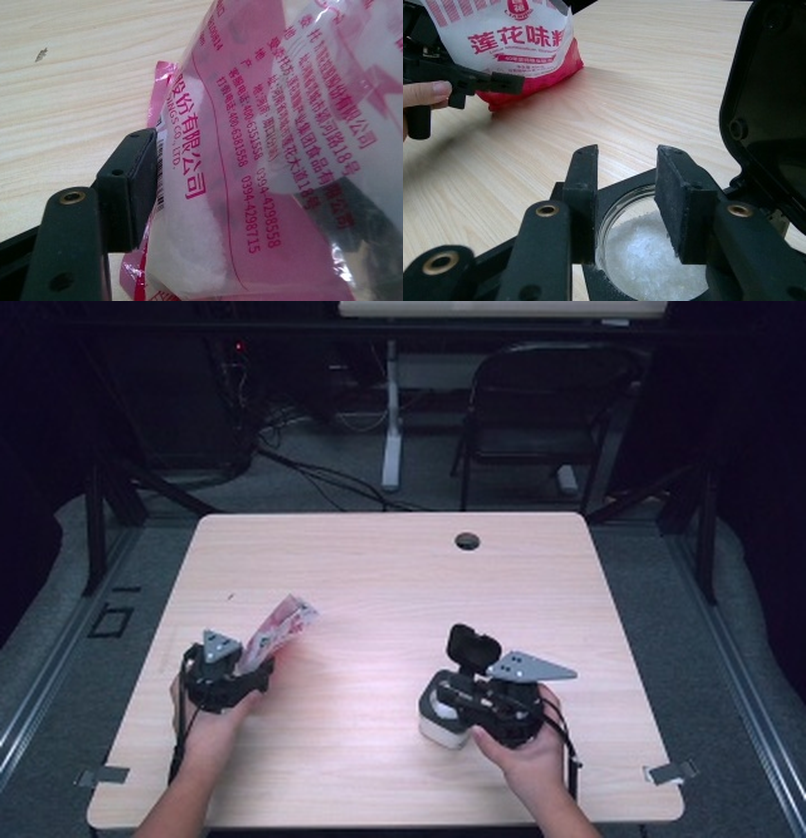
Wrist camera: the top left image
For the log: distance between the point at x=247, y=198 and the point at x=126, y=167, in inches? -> Roughly 1.3 inches in a straight line.
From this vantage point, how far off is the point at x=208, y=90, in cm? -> I'd say 9.4 centimeters.
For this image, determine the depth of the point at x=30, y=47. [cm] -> Close to 20.8 centimeters.
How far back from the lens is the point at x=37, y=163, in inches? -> Roughly 6.0 inches from the viewpoint.
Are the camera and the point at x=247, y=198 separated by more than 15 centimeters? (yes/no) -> No
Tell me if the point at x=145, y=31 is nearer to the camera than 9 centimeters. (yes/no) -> No
